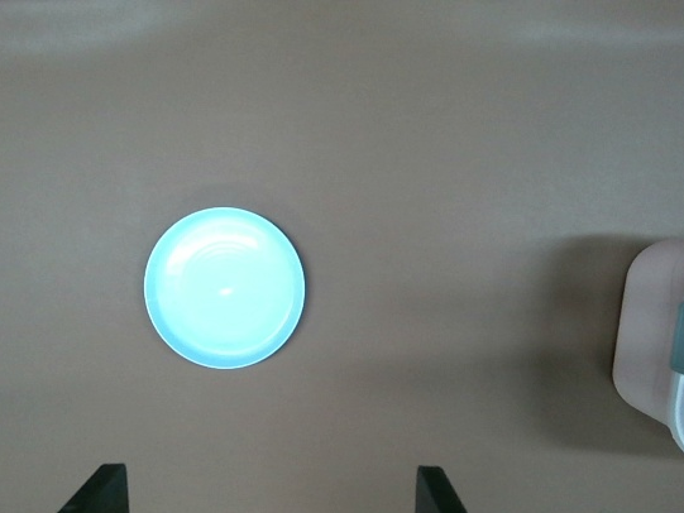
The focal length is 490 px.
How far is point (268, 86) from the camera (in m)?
0.559
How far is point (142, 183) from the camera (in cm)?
57.4
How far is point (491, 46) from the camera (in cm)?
54.8
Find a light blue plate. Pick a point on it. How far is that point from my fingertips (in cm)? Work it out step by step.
Where the fingertips would meet: at (271, 493), depth: about 16.4 cm
Light blue plate: at (224, 278), depth: about 57.8 cm
Forward = object depth - fingertip depth = 57.8 - 16.4 = 41.4 cm
Right of the fingertips: about -8.1 cm
Down from the fingertips: about -9.8 cm
Total distance = sqrt(forward^2 + right^2 + down^2) = sqrt(41.4^2 + (-8.1)^2 + (-9.8)^2) = 43.3 cm
